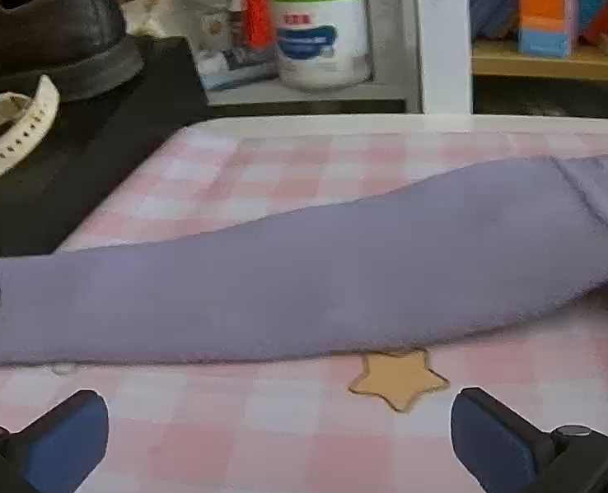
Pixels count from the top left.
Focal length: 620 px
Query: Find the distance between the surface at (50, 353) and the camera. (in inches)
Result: 9.6 inches.
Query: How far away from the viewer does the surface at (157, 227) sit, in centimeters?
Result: 34.5 centimeters.
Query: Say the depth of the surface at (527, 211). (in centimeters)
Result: 30.1 centimeters.
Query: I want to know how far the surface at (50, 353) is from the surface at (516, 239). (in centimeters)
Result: 21.8 centimeters.
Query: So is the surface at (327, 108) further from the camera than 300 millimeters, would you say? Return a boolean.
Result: True
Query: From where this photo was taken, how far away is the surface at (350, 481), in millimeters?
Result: 183 millimeters.
